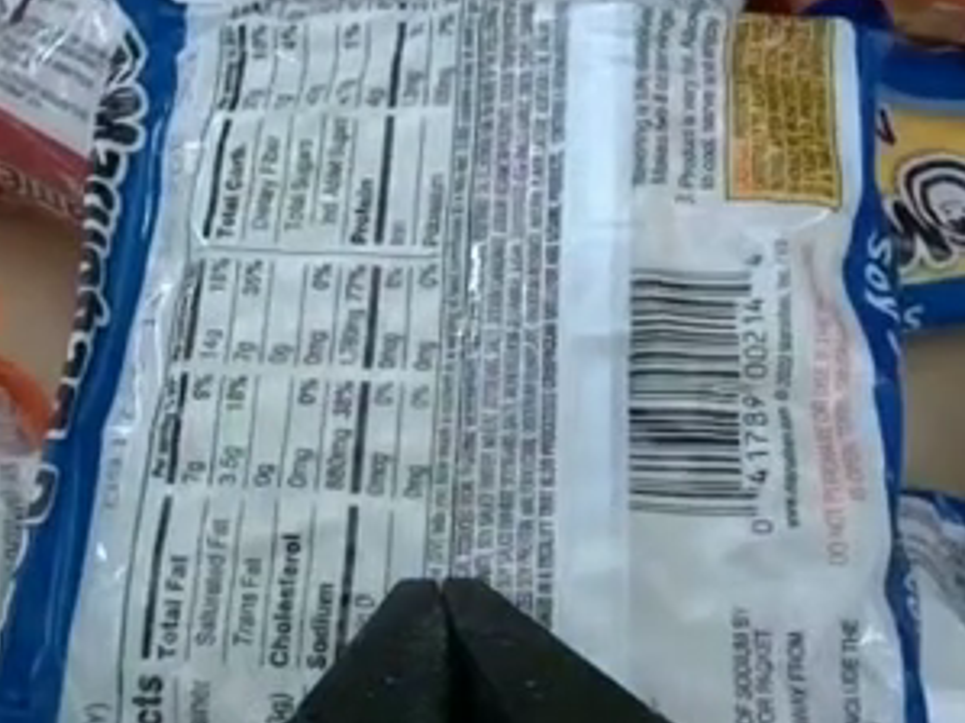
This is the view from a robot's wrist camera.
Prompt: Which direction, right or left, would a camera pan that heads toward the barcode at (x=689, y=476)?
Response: Right

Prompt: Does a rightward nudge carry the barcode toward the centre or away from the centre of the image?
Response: Away from the centre

